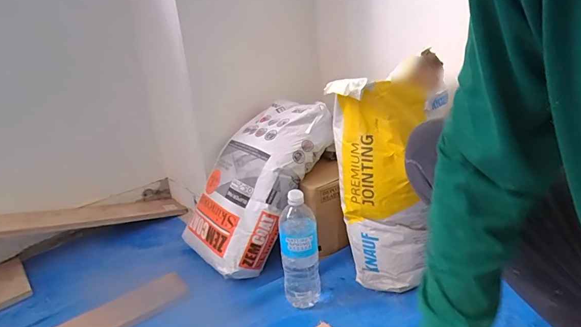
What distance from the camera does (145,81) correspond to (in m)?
0.815

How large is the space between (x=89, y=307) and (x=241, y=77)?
0.685 m

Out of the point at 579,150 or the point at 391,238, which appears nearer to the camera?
the point at 579,150

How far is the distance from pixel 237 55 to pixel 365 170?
433 millimetres

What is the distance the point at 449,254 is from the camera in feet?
1.304

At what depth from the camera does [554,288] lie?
1.612 feet

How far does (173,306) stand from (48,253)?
1.706 feet

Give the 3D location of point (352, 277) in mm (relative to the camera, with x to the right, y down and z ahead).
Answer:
(149, 273, 860)

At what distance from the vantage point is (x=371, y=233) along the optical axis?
779mm

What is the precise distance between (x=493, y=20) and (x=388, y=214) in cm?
54.1

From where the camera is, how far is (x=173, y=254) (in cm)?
101.3

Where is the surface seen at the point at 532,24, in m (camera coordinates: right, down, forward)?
(0.161, -0.093, 0.236)

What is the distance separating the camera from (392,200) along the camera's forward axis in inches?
28.64

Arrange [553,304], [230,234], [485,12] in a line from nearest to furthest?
[485,12] → [553,304] → [230,234]

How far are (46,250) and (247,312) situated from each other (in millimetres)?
730

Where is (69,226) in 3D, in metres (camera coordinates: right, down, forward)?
(-0.630, 0.179, 1.025)

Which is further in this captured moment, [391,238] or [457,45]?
[457,45]

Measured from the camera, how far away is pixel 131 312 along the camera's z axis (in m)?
0.787

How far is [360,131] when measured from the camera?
0.725m

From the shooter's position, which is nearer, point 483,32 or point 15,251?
point 483,32

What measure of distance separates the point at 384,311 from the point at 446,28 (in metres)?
0.905

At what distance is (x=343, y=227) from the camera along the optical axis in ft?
3.011

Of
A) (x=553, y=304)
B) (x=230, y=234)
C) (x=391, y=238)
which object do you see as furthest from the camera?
(x=230, y=234)
